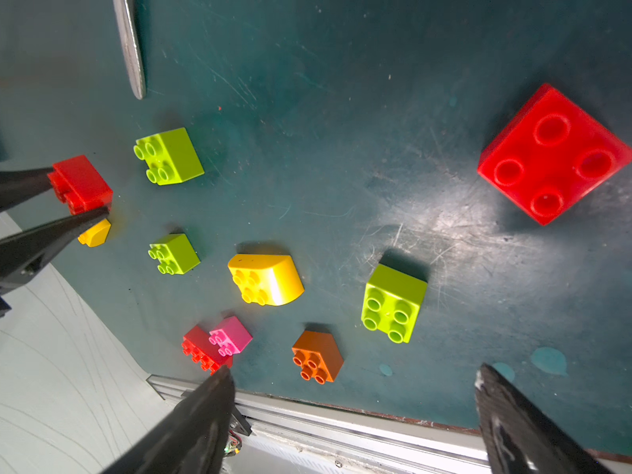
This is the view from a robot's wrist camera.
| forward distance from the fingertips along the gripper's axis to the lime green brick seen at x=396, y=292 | 5.5cm. |
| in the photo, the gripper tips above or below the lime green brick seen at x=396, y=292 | Below. |
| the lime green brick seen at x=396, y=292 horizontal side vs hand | Right. |
